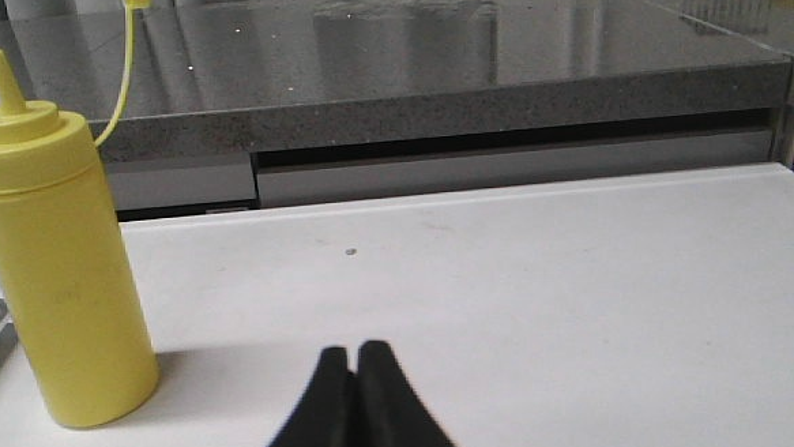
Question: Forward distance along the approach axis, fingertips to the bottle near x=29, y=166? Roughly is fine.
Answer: 19 centimetres

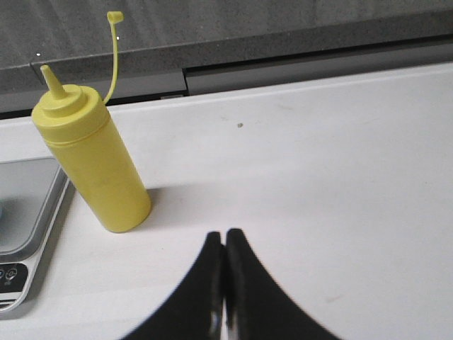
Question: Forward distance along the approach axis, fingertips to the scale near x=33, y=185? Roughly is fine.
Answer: 29 centimetres

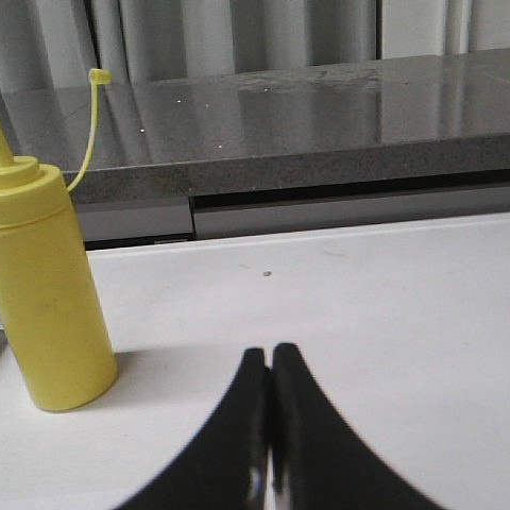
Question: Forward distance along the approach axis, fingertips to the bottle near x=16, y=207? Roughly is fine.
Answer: 19 centimetres

